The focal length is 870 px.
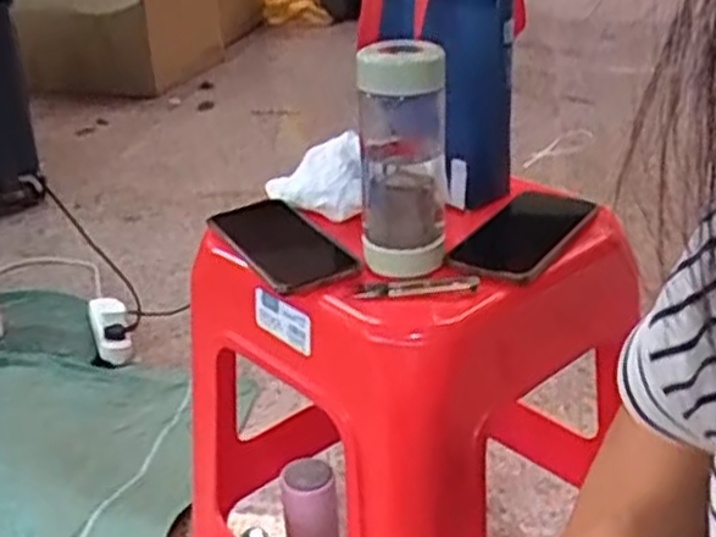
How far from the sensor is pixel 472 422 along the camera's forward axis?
675mm

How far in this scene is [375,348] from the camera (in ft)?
2.150

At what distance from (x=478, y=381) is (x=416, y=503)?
0.115m

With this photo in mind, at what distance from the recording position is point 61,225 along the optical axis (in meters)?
2.022

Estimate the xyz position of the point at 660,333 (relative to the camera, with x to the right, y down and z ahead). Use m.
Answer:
(0.119, 0.026, 0.343)

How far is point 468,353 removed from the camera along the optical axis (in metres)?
0.658

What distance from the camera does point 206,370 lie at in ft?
2.706

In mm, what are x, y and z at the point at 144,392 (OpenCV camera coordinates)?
(-339, 197, 1389)

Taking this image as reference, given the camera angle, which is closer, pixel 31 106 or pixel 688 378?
pixel 688 378

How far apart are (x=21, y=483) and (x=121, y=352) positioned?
0.346 metres

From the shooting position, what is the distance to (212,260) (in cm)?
78.7

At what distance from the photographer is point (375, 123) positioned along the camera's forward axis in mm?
670

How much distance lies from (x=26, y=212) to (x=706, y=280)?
77.94 inches

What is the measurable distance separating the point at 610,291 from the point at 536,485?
52.0cm

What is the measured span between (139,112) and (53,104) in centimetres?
31.2

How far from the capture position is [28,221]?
202.2cm

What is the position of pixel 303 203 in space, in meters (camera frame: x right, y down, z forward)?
(-0.050, -0.060, 0.802)

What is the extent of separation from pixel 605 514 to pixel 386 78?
1.210 feet

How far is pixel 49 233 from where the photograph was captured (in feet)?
6.480

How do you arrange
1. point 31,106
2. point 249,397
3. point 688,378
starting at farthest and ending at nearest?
point 31,106 → point 249,397 → point 688,378

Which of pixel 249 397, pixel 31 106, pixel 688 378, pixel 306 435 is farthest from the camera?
pixel 31 106

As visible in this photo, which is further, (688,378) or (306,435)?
(306,435)

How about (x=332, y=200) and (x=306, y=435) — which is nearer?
(x=332, y=200)
